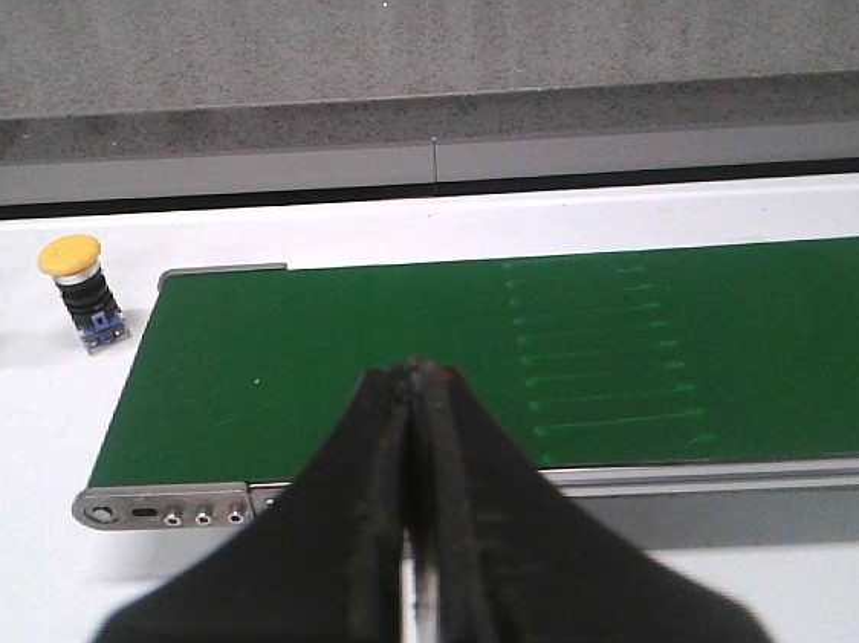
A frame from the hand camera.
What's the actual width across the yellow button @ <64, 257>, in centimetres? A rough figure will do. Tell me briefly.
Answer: 4 cm or so.
